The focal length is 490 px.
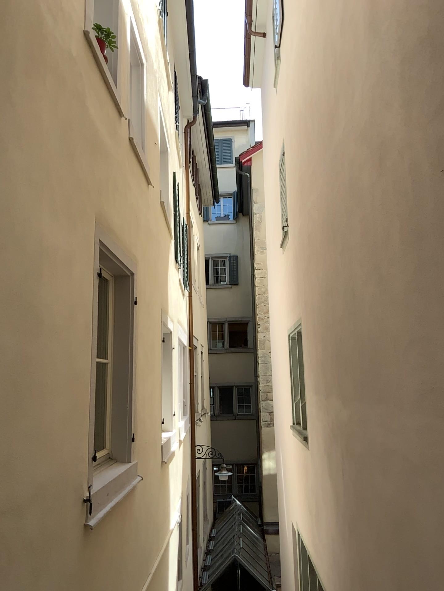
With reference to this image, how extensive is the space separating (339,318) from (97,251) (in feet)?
5.80

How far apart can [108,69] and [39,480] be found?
268cm

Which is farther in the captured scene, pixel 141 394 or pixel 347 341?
pixel 141 394

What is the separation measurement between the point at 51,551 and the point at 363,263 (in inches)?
86.3

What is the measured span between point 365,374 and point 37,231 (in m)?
1.98

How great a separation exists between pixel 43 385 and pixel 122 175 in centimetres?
213

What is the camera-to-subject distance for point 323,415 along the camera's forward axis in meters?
4.34

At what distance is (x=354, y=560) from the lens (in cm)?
330

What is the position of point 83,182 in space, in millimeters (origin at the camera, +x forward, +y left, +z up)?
(2863, 810, 647)

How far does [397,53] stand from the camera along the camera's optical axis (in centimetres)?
220

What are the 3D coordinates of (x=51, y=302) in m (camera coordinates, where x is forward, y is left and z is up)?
(2.32, 0.81, -0.04)

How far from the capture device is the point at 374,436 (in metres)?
2.78

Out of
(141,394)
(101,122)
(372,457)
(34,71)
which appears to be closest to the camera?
(34,71)

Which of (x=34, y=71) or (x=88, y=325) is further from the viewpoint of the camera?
(x=88, y=325)

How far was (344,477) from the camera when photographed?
3570 millimetres

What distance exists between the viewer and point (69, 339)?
2.57 m

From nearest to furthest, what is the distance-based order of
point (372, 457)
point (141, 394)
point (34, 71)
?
point (34, 71) < point (372, 457) < point (141, 394)

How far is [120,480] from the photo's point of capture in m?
3.44

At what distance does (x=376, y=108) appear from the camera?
252cm

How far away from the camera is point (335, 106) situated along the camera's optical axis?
3.46m

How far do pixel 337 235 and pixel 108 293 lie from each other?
187 centimetres

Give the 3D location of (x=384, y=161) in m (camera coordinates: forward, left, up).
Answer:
(2.43, -0.79, 0.65)

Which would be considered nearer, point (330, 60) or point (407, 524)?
point (407, 524)
